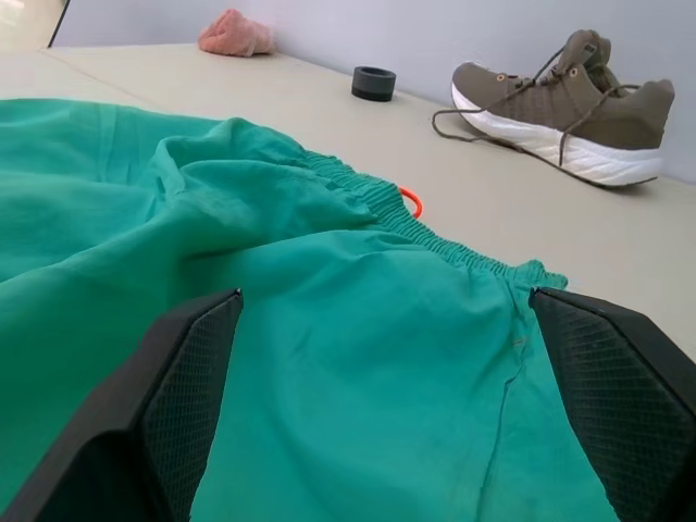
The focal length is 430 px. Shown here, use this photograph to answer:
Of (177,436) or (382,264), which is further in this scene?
(382,264)

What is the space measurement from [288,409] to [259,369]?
0.023 m

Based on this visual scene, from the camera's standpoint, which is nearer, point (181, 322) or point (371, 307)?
point (181, 322)

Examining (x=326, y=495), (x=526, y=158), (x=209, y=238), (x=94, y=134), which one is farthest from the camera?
(x=526, y=158)

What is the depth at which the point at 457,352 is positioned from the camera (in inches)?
8.02

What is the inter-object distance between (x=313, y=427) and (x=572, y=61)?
19.09 inches

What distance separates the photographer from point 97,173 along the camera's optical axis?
259mm

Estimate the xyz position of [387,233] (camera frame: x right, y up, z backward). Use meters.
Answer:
(0.027, 0.017, -0.256)

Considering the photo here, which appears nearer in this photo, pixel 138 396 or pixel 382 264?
pixel 138 396

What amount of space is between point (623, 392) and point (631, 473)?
1.2 cm

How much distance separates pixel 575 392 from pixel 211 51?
80.1 cm

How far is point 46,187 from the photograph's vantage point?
0.680 ft

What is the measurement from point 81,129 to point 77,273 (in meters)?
0.190

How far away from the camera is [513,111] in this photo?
19.99 inches

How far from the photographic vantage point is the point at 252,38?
72.8 centimetres

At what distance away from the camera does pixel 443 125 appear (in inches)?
22.45

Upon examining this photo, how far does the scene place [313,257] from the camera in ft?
0.728

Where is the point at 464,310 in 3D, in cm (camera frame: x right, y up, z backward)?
(6.1, -2.5, -21.5)

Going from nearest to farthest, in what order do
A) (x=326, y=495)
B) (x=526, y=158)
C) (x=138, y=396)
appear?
1. (x=138, y=396)
2. (x=326, y=495)
3. (x=526, y=158)

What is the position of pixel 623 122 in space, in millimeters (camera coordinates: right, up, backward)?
(292, 144, -440)

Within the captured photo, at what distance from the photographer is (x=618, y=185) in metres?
0.456

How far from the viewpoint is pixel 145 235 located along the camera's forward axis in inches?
6.34

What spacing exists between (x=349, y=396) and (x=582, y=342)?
11.4 centimetres
